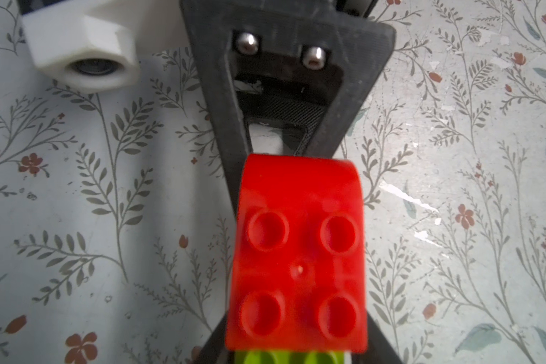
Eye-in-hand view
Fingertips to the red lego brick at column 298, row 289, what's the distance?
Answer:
The red lego brick at column 298, row 289 is 38 millimetres away.
